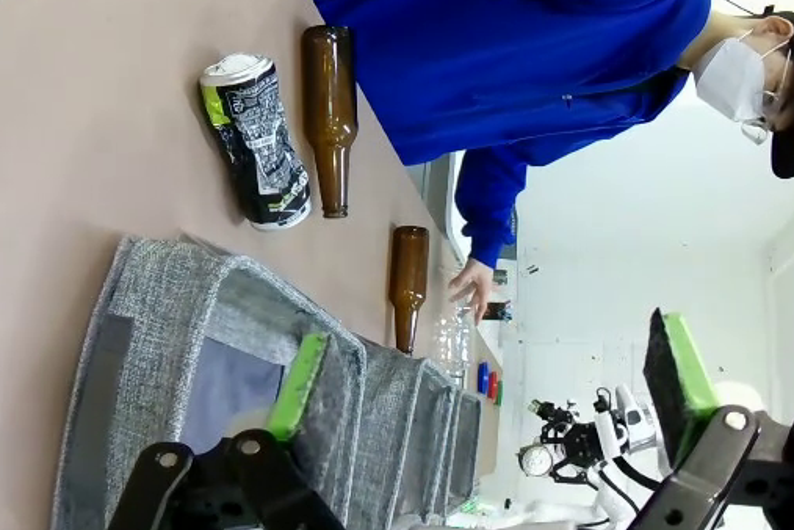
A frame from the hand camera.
Query: What width must the gripper clear to close on the brown bottle at <326, 44>?
Result: Something like 51mm.
Query: the dark can at <240, 87> how wide
Result: Roughly 54mm.
Query: what's the real distance the brown bottle at <326, 44> to the dark can at <240, 87>
Result: roughly 177mm
Query: Which measures more along its longest side: the brown bottle at <326, 44> or the dark can at <240, 87>?
Result: The brown bottle.
Query: Please tell me whether the brown bottle at <326, 44> or the dark can at <240, 87> is farther from the camera.
Result: The brown bottle is deeper.
